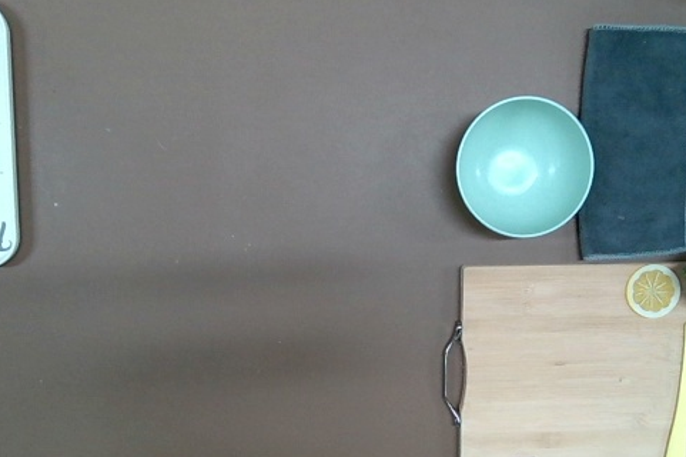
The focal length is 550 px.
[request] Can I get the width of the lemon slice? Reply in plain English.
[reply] Close to 0.057 m.
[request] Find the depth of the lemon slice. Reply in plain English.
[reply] I'd say 0.583 m.
